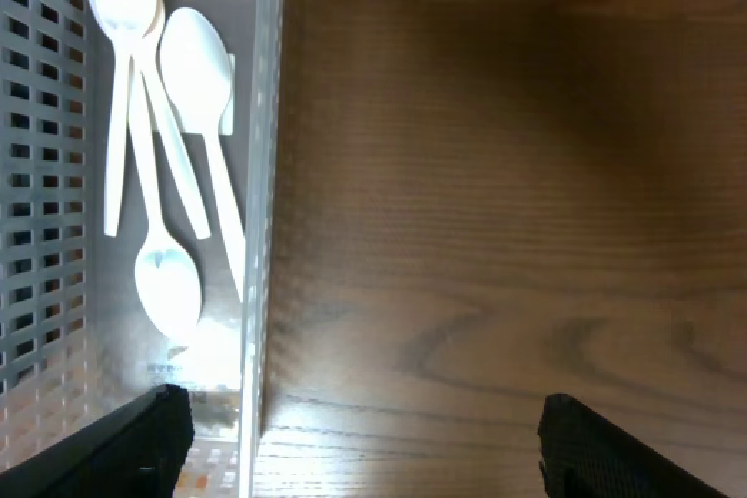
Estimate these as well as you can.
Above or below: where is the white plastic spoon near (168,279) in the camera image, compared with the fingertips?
above

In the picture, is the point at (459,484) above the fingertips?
no

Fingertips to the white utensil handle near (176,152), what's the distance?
around 21.8cm

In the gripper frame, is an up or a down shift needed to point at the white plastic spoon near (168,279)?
down

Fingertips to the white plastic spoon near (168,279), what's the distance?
around 21.1cm

